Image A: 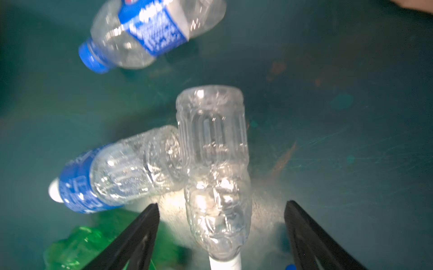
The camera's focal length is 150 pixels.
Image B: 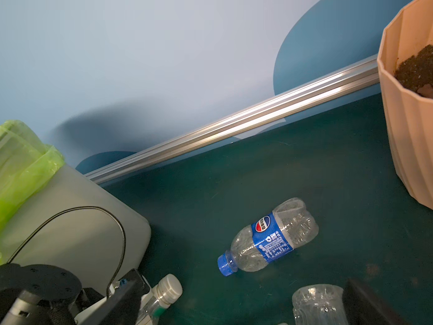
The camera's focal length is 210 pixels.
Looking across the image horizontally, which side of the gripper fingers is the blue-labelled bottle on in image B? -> Right.
